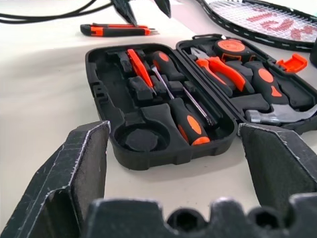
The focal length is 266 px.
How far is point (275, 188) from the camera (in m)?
0.078
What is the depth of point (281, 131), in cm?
8.0
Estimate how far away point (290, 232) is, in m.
0.048
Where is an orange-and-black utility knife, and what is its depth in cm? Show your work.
Location: (117, 29)
Endpoints: (80, 30), (156, 31)
Apparent size = sqrt((156 - 80)^2 + (31 - 30)^2) = 76 px
Real size ≈ 15.5 cm
Distance = focal length * real size / apparent size = 266 * 15.5 / 76 = 54.2 cm
